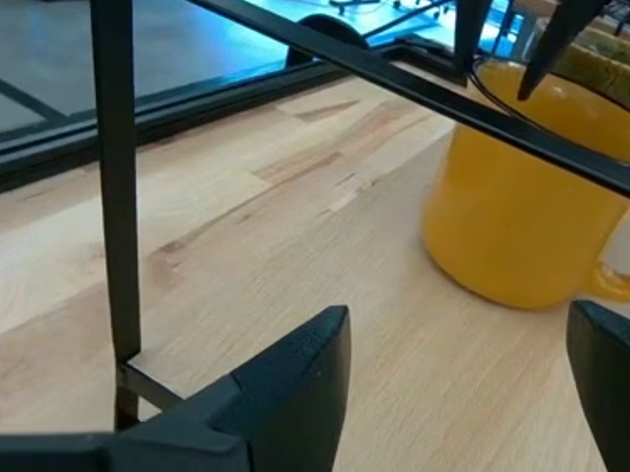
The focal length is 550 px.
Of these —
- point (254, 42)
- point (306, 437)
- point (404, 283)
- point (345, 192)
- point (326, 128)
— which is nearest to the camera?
point (306, 437)

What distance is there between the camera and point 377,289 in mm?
328

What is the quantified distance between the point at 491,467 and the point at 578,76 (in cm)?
22.9

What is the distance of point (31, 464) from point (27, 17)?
11.932ft

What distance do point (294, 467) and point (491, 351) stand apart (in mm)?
254

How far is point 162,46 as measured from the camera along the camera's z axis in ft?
10.577

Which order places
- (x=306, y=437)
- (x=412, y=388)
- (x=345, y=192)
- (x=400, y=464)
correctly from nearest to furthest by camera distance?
(x=306, y=437)
(x=400, y=464)
(x=412, y=388)
(x=345, y=192)

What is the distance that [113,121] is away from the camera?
0.478ft

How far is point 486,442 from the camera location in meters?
0.250

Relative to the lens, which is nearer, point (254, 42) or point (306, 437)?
point (306, 437)

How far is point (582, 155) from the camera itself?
0.313 feet

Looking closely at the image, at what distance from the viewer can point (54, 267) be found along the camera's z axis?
302mm

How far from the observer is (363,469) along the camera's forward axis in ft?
0.757

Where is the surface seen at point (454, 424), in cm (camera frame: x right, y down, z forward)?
(6.8, 9.1, 25.6)

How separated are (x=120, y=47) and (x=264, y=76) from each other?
0.421 metres

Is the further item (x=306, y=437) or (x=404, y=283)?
(x=404, y=283)

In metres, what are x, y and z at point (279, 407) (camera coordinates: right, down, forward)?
(-0.004, 0.021, 0.067)

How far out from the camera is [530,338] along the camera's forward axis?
315 millimetres

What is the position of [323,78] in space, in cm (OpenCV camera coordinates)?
(1.1, -17.5, 60.7)

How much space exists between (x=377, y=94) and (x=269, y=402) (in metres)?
0.582

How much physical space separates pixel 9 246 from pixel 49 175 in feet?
0.232

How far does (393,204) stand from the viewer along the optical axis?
415mm

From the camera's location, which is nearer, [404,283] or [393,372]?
[393,372]
